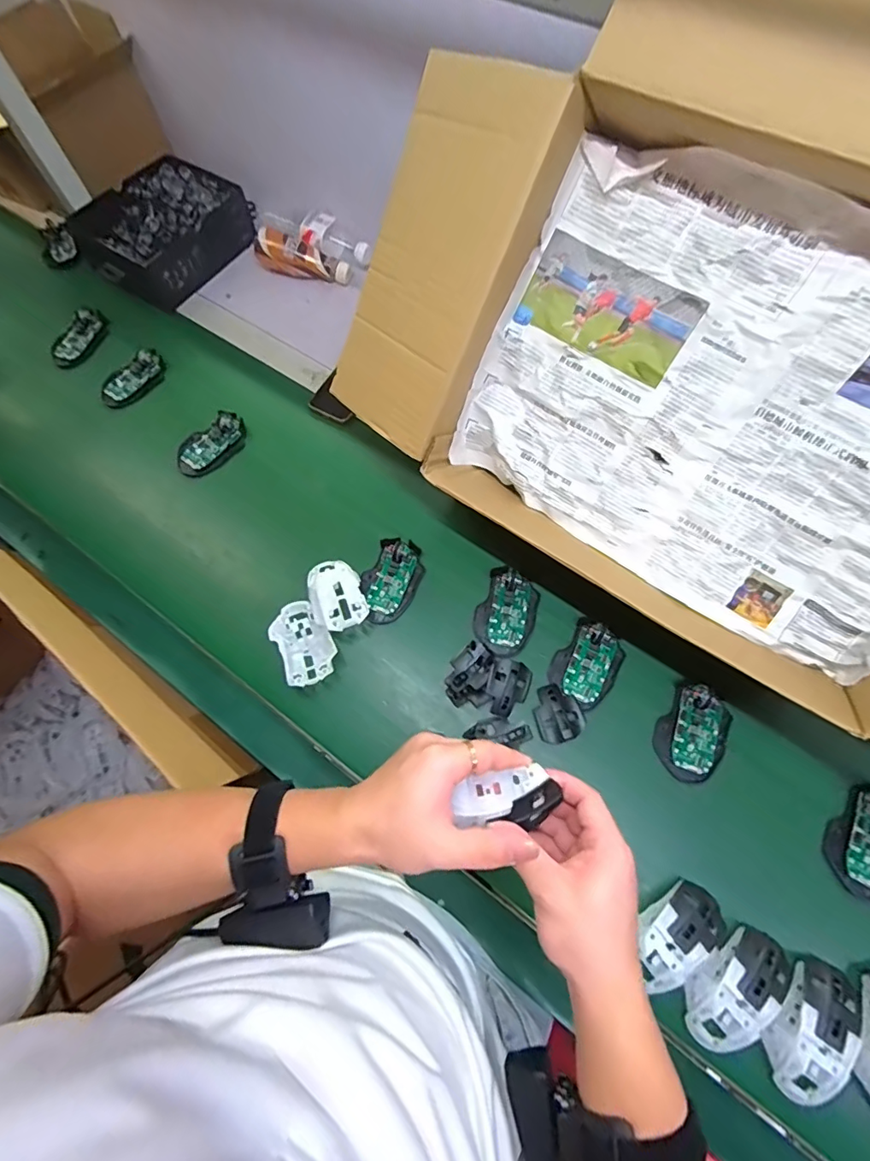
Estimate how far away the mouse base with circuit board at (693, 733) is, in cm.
57.9
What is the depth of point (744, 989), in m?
0.462
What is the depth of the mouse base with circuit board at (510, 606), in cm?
63.8
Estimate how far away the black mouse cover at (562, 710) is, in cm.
59.0
